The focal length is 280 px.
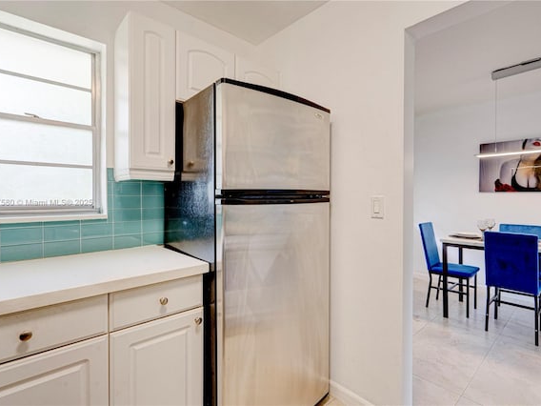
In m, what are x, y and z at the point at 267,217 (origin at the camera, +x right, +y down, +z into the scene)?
(-0.02, 0.07, 1.38)

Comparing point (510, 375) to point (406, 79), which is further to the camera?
point (510, 375)

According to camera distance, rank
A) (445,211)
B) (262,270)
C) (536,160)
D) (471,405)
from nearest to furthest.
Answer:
(262,270)
(471,405)
(536,160)
(445,211)

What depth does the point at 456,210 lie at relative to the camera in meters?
3.94

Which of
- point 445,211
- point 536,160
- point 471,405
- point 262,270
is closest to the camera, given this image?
point 262,270

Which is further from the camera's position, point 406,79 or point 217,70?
point 217,70

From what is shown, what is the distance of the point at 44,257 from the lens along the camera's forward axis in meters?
1.49

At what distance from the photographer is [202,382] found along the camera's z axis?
4.45 ft

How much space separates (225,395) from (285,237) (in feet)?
2.48

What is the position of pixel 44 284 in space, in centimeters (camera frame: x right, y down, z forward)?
(-83, 30, 106)

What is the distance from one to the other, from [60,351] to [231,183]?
875 millimetres

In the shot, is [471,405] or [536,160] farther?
[536,160]

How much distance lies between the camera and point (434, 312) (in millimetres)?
3061

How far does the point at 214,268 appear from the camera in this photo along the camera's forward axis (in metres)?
1.31

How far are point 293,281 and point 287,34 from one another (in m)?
1.74

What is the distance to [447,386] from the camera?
6.15 feet

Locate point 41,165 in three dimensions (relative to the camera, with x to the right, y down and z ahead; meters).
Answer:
(-1.25, -0.21, 1.58)

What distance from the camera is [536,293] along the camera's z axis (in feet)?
7.84

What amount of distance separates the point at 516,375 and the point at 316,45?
2.68 meters

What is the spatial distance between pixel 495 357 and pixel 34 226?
3244mm

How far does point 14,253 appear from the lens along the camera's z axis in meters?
1.43

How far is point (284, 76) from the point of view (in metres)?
2.09

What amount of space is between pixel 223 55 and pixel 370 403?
221 cm
